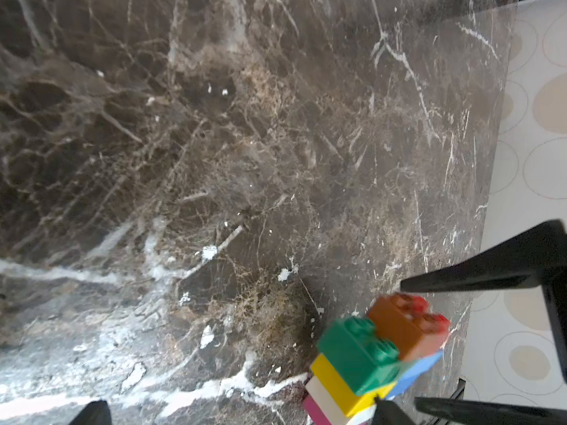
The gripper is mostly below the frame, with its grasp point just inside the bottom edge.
what's the side-to-side gap from the fingers to the yellow brick at (353, 402)
[mm] Reply in plain English.

Approximately 61mm to the right.

Camera-to-yellow brick at (353, 402) range (mm)? Reply in plain English.

Maybe 188mm.

